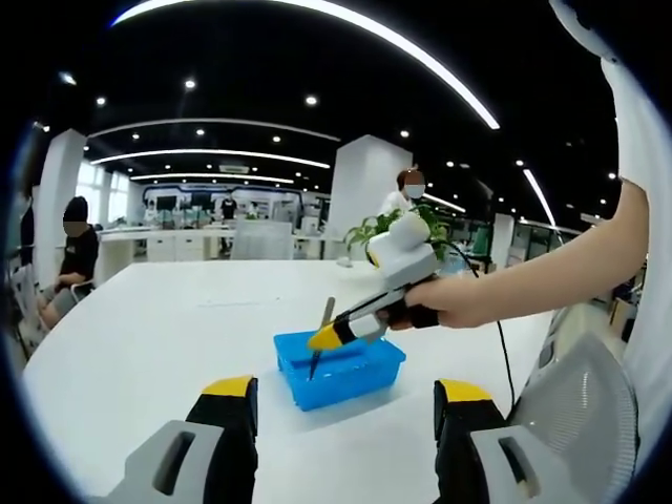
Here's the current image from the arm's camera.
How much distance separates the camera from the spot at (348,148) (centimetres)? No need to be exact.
About 345 cm from the camera.
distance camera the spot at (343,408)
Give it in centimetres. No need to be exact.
That's 25 cm.
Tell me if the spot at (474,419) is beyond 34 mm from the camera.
Yep
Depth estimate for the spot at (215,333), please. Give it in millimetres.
377 mm.
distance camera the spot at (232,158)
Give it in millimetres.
4008 mm or so.
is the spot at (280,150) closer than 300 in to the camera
Yep
